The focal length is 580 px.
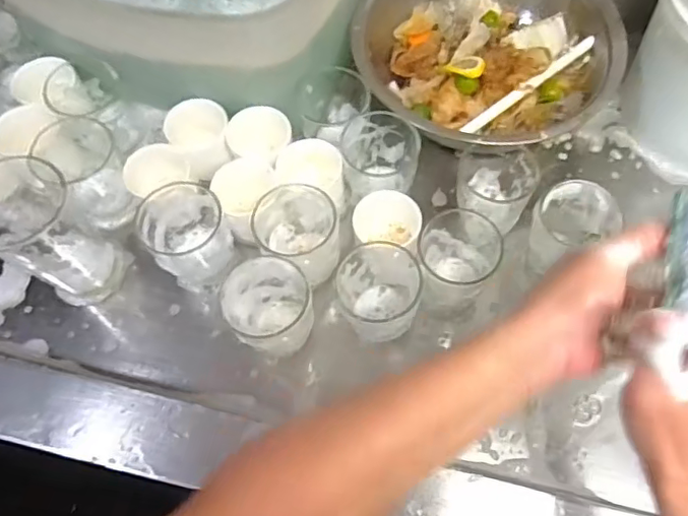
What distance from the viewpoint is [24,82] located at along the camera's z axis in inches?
26.37

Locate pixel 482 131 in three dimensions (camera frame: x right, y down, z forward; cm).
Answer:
(15.4, -13.9, 62.8)

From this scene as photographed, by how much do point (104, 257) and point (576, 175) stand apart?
518mm

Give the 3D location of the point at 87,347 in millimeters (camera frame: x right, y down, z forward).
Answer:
(-253, 91, 605)

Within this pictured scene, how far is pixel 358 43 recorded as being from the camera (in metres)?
0.63

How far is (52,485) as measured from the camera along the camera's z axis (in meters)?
1.06

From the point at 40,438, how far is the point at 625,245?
51.9 centimetres

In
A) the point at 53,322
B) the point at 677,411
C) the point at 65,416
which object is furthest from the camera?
the point at 53,322

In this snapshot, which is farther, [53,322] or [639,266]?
[53,322]

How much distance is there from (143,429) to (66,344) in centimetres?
12.7

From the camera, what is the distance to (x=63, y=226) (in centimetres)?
61.6

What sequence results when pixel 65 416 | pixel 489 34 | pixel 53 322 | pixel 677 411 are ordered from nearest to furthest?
pixel 677 411 < pixel 65 416 < pixel 53 322 < pixel 489 34

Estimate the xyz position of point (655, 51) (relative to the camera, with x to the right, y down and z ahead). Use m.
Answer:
(0.334, -0.221, 0.591)

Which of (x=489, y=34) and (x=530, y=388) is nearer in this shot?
(x=530, y=388)

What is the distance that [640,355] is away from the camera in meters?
0.30

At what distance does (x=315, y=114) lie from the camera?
0.65 meters

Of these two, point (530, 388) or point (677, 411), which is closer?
point (677, 411)

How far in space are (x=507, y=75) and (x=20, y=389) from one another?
1.922ft

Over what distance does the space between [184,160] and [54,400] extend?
261 millimetres

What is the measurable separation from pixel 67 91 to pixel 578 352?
582 mm

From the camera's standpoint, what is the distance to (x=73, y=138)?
0.66 metres

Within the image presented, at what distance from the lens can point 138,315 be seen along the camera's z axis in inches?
24.29

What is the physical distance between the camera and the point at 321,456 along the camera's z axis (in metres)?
0.32
